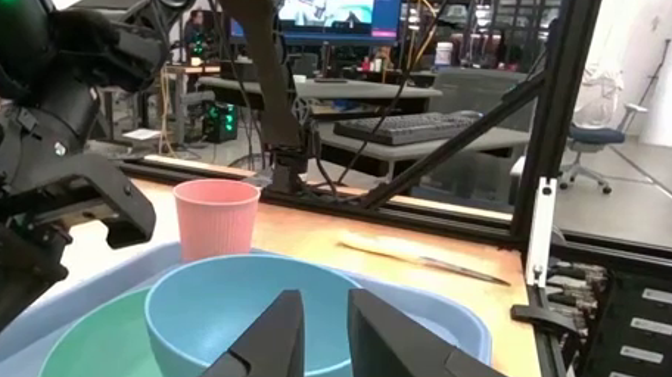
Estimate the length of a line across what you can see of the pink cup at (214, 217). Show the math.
Actual span ≈ 7.0 cm
Edge pixels: (179, 222), (255, 212)
Span in pixels = √((255 - 179)² + (222 - 212)²) = 77 px
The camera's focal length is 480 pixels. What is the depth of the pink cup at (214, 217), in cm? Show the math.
Depth = focal length × actual span / span in pixels = 480 × 7.0 / 77 = 43.6 cm
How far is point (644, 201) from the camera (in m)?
3.799
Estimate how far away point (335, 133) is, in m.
1.051
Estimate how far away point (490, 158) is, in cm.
130.8
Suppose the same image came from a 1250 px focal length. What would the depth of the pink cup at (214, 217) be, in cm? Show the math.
Depth = focal length × actual span / span in pixels = 1250 × 7.0 / 77 = 113.6 cm
